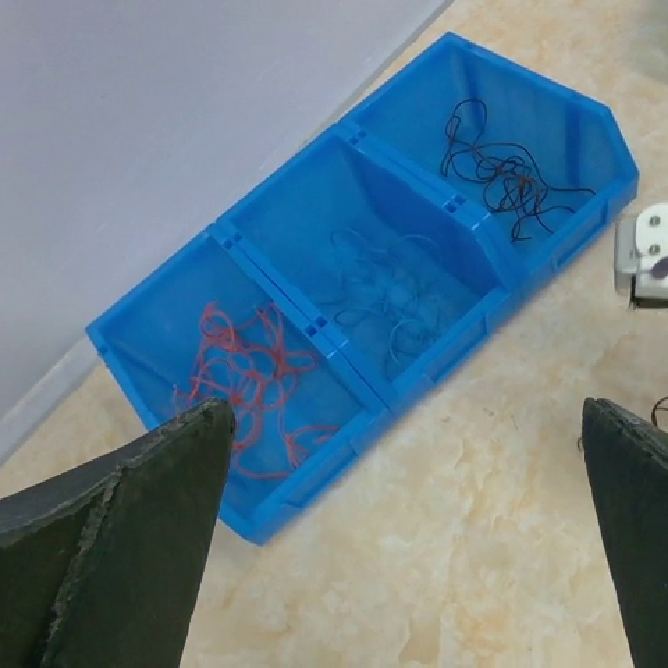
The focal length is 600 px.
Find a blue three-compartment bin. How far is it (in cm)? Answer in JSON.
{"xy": [368, 247], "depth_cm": 64.1}
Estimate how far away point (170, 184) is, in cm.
67.5
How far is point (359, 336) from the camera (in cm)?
59.0
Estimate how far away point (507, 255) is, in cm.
49.8
